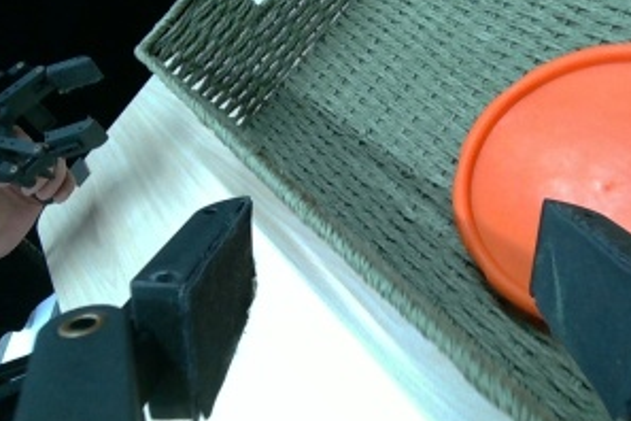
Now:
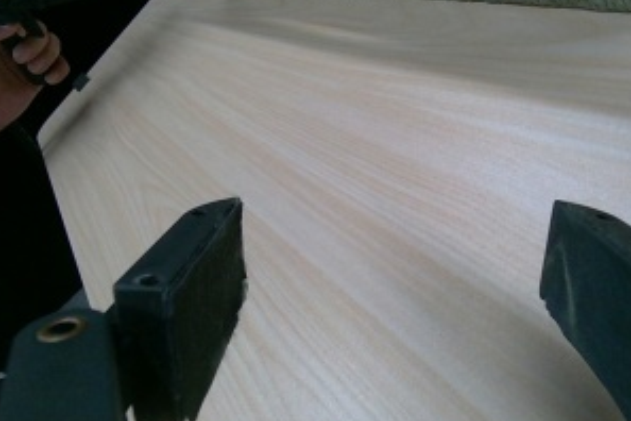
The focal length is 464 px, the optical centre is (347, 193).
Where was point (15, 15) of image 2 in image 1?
[23, 176]
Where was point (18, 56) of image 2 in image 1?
[26, 190]
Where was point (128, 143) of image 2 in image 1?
hidden
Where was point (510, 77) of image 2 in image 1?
out of view
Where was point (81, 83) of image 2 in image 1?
[84, 178]
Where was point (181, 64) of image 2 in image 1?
hidden
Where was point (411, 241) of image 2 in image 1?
out of view
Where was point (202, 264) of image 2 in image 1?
on the gripper
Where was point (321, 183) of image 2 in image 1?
out of view
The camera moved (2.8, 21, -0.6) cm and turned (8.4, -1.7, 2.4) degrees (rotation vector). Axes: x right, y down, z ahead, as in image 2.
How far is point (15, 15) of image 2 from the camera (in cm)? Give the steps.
Same point in image 1: (23, 176)
Lens distortion: small
Without the rotation = (23, 176) rotated by (-8.4, 1.7, -2.4) degrees = (42, 257)
Shift in y = 257 - 15 = 242 px
Pixels from centre = 257 - 193 = 64 px
Depth = (focal length · move down - pixels from centre · move ahead) / shift = (464 · 21 - 64 · (-0.6)) / 242 = (9744 - (-38.4)) / 242 = 9782.4 / 242 = 40.4 cm
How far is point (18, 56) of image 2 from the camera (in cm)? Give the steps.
Same point in image 1: (26, 190)
Lens distortion: small
Without the rotation = (26, 190) rotated by (-8.4, 1.7, -2.4) degrees = (44, 271)
Shift in y = 271 - 56 = 215 px
Pixels from centre = 271 - 193 = 78 px
Depth = (focal length · move down - pixels from centre · move ahead) / shift = (464 · 21 - 78 · (-0.6)) / 215 = (9744 - (-46.8)) / 215 = 9790.8 / 215 = 45.5 cm
